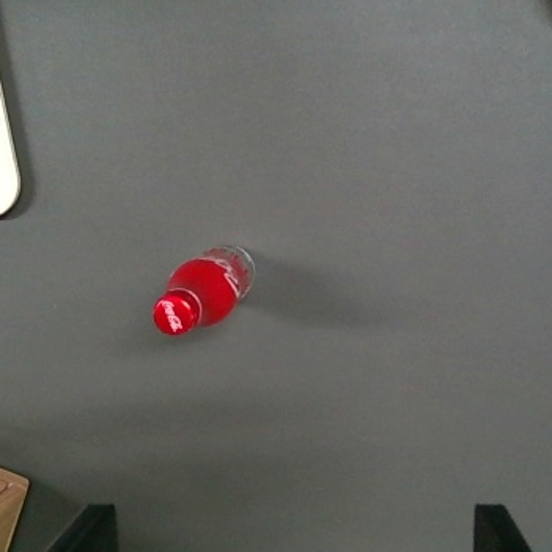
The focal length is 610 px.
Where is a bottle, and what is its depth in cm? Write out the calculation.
Pixel: (205, 288)
Endpoints: (180, 268), (227, 315)
Size in pixels = √((227 − 180)² + (315 − 268)²) = 66 px
Physical size ≈ 4.9 cm
Distance from the camera = focal length × physical size ÷ size in pixels = 610 × 4.9 ÷ 66 = 45.3 cm
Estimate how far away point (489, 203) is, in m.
0.56
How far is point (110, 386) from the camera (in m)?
0.60
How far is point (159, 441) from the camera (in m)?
0.61
